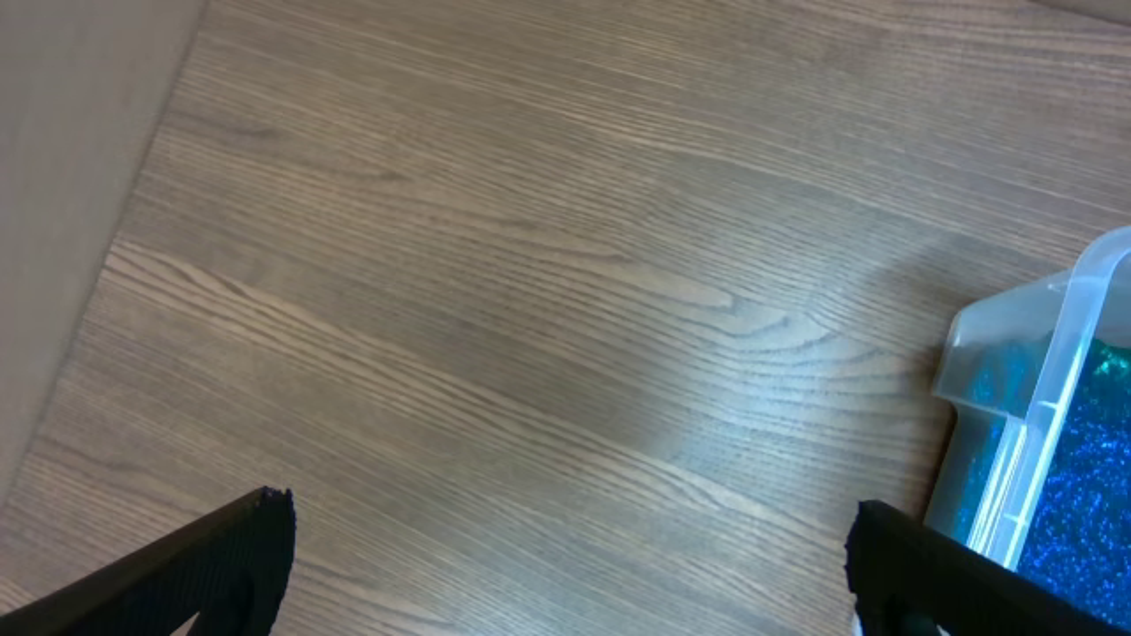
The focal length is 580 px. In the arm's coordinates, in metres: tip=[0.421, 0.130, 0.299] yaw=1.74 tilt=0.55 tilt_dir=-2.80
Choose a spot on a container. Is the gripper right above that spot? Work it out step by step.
Container: pixel (1022, 334)
Going straight down, the gripper lands at: (615, 407)
Error right in the picture ≈ 0.206 m
Error up in the picture ≈ 0.045 m
Picture right, in the arm's axes = (cos(yaw), sin(yaw)) = (cos(1.74), sin(1.74)) = (-0.168, 0.986)
Picture up, in the arm's axes = (-sin(yaw), cos(yaw)) = (-0.986, -0.168)
Move = error right × picture right + error up × picture up = 0.206 × (-0.168, 0.986) + 0.045 × (-0.986, -0.168) = (-0.079, 0.196) m
Target = tip + move = (0.421, 0.130) + (-0.079, 0.196) = (0.342, 0.326) m
Distance to move = √((-0.079)² + 0.196²) = 0.211 m
Lined up (within 0.02 m)? 0.211 ≥ 0.02, so no
